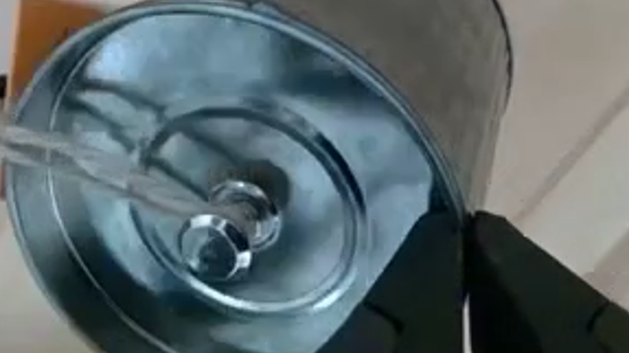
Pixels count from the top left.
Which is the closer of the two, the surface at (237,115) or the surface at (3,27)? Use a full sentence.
For the surface at (237,115) versus the surface at (3,27), closer to the camera is the surface at (237,115).
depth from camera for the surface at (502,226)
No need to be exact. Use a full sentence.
The camera is separated from the surface at (502,226) by 98mm.
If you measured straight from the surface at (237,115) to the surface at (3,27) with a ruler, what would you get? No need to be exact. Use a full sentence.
The real-world distance between the surface at (237,115) and the surface at (3,27) is approximately 264mm.
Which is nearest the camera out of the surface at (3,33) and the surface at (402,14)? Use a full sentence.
Of the surface at (402,14) and the surface at (3,33), the one nearer the lens is the surface at (402,14).
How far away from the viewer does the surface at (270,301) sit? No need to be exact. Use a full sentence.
Looking through the camera, the surface at (270,301) is about 119mm away.
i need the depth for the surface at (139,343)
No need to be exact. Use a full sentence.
The distance between the lens and the surface at (139,343) is 129mm.
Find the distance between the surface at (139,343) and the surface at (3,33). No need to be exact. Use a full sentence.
The Euclidean distance from the surface at (139,343) to the surface at (3,33) measures 248mm.
